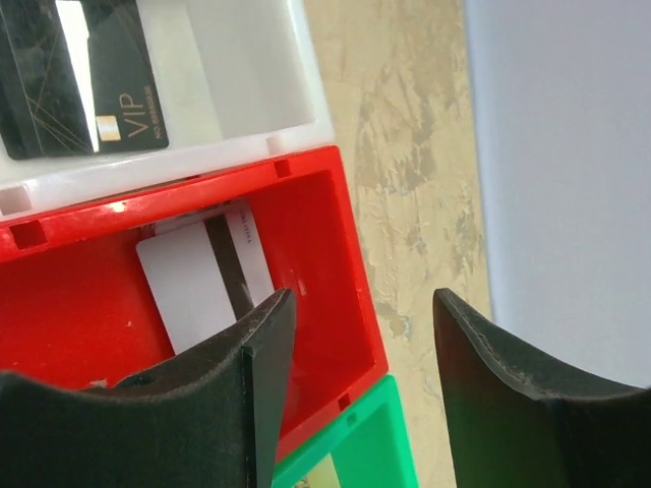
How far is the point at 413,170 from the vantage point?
368 millimetres

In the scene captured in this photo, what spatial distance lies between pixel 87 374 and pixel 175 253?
6.5cm

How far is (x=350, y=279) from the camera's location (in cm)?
21.7

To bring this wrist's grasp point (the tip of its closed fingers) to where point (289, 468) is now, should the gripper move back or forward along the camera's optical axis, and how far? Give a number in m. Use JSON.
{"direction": "forward", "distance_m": 0.035}

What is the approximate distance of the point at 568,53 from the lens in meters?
0.391

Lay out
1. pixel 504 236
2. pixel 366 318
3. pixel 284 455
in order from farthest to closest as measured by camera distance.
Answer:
pixel 504 236 > pixel 366 318 > pixel 284 455

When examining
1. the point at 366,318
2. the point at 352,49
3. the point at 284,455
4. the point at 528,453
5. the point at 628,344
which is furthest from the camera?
the point at 628,344

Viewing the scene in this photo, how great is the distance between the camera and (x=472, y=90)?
443 mm

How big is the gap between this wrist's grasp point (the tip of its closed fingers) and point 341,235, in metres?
0.067

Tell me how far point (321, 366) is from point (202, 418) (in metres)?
0.170

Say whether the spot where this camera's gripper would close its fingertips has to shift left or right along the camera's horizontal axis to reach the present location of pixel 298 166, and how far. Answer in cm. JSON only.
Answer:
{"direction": "left", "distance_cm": 2.4}

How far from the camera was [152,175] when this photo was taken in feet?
0.492

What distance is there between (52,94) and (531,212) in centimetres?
41.4

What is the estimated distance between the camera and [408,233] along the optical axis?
36.4 cm

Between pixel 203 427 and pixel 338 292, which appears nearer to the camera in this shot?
pixel 203 427

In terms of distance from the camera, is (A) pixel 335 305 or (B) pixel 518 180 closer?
(A) pixel 335 305

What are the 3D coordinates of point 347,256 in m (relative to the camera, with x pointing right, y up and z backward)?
(0.011, -0.006, -0.214)

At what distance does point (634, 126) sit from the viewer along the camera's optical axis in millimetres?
360

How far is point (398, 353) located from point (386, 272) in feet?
0.224

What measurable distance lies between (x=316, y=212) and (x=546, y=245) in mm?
322

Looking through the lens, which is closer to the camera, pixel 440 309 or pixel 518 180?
pixel 440 309

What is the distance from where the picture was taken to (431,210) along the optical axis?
15.16 inches

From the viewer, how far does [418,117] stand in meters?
0.373

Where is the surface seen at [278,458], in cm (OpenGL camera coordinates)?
(-1.9, -8.8, -18.2)

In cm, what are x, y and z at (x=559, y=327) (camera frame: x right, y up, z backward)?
(24.8, -8.9, -44.2)

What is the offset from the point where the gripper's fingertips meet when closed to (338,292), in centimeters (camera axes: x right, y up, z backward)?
(-0.6, -0.7, -7.7)

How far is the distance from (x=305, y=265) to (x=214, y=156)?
3.54 inches
